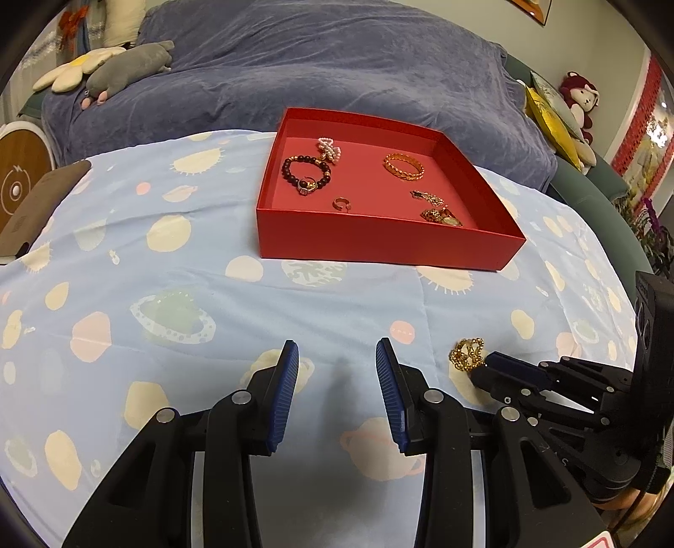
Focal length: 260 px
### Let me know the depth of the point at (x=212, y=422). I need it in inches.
Approx. 2.5 in

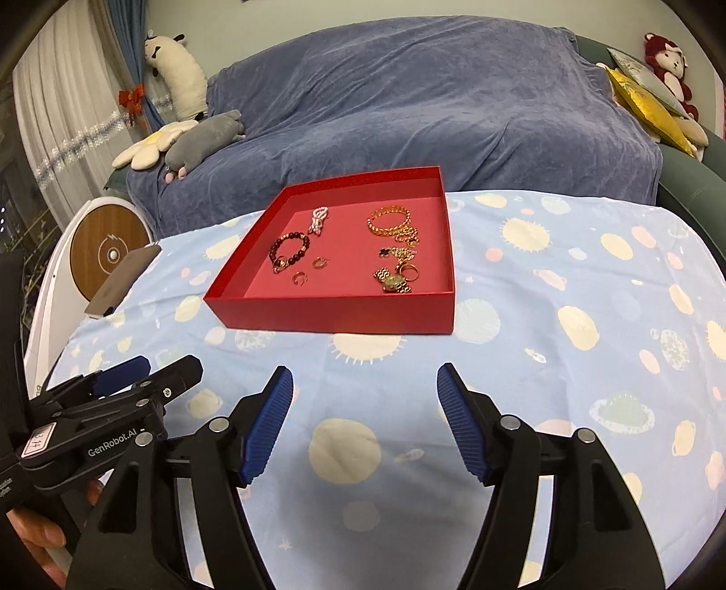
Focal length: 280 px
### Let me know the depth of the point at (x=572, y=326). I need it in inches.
Approx. 7.7 in

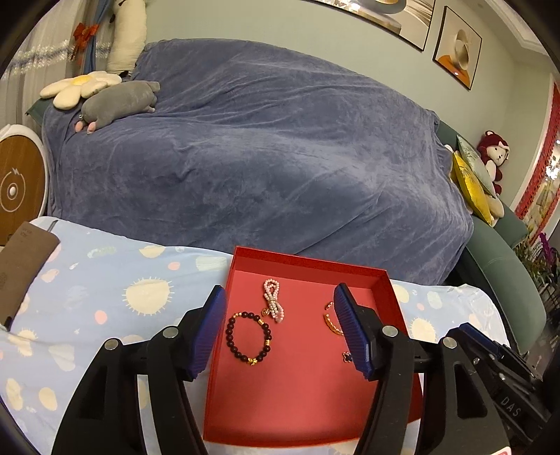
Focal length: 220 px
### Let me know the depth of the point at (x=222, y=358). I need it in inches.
Approx. 8.4 in

